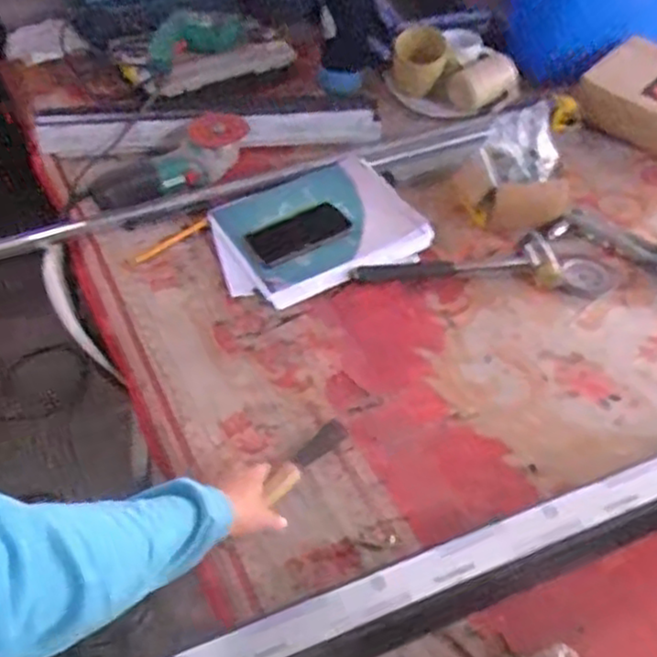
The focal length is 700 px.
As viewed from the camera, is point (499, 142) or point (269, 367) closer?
point (269, 367)

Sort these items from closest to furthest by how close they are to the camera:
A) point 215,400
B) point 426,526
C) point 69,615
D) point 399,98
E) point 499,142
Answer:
point 69,615 < point 426,526 < point 215,400 < point 499,142 < point 399,98

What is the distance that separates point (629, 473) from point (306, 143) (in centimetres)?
72.5

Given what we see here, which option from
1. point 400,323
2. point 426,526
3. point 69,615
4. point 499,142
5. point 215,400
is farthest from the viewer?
point 499,142

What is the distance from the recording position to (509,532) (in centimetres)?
71.9

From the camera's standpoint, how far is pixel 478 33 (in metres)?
1.32

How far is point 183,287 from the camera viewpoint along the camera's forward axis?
1.02 metres

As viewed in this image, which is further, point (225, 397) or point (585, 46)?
point (585, 46)

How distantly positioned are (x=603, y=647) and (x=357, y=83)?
3.327 feet

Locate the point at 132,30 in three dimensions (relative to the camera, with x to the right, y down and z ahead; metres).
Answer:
(-0.405, -0.612, 1.405)

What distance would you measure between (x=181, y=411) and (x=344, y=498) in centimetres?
23.2

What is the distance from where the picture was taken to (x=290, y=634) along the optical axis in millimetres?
637

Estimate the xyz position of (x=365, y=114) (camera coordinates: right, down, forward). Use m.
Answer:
(0.059, -0.366, 1.216)

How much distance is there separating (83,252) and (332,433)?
492mm

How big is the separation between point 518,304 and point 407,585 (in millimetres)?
493

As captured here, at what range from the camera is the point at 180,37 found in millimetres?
1438

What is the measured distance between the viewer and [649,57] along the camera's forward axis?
4.182ft

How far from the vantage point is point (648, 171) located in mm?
1241

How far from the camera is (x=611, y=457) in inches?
34.07

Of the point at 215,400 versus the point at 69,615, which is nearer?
the point at 69,615

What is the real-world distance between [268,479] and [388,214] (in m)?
0.50

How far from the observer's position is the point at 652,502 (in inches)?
30.05

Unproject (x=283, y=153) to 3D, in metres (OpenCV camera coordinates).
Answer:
(-0.080, -0.297, 1.188)
